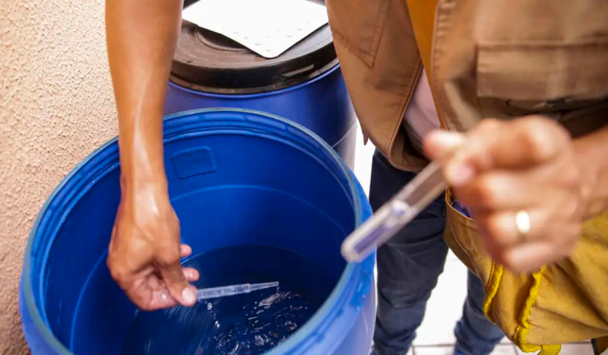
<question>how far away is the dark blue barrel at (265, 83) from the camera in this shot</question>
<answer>1.63 meters, roughly.</answer>
